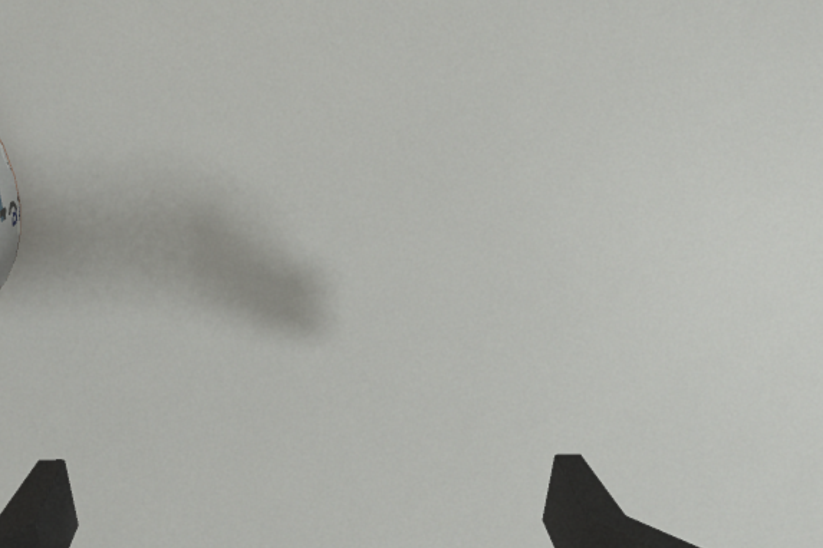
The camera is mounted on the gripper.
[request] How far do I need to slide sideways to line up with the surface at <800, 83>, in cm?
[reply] right: 12.1 centimetres
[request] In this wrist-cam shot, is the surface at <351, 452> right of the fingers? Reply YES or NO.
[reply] YES
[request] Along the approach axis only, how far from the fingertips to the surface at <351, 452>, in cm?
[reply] about 5.8 centimetres
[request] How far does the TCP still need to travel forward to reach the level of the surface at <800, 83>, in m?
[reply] about 0.059 metres
